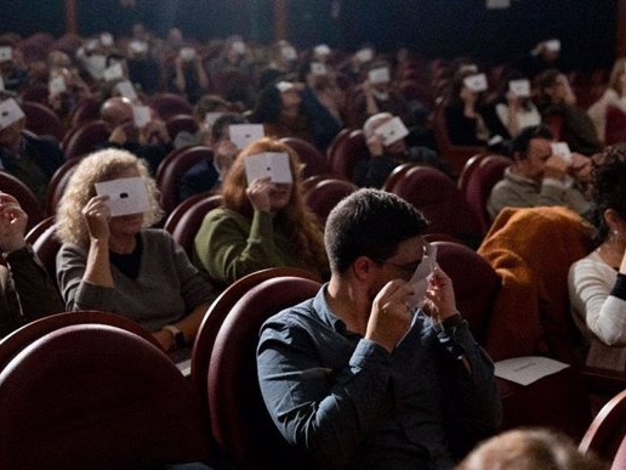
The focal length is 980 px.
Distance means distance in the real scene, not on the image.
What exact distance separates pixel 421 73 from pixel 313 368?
10951 millimetres

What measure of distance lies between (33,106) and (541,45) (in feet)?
20.4

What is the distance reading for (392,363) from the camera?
188 centimetres

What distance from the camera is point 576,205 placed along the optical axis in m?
4.44

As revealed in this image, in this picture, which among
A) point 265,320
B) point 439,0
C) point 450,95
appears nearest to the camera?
point 265,320

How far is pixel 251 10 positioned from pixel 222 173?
11.7 meters

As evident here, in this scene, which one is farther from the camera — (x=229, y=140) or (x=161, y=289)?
(x=229, y=140)

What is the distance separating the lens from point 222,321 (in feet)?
6.59

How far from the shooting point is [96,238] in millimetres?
2541

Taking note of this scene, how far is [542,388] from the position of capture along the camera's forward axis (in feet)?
7.83

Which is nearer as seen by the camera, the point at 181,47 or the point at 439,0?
the point at 181,47

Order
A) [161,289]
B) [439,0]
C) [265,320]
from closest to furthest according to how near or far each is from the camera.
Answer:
1. [265,320]
2. [161,289]
3. [439,0]

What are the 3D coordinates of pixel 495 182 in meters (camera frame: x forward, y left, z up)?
(4.83, -0.90, 0.26)

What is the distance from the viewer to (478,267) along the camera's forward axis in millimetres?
2681

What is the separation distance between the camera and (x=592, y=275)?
2744 mm

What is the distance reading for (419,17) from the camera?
14.8 meters

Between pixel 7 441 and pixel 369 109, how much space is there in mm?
7026

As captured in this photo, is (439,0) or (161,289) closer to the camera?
(161,289)

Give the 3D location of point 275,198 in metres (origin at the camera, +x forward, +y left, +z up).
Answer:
(3.22, 0.12, 0.12)

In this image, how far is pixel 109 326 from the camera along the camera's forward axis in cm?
179

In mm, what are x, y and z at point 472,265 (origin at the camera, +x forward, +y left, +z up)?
(2669, -433, -82)

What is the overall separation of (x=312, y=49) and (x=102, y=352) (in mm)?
13243

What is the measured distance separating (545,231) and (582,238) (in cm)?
13
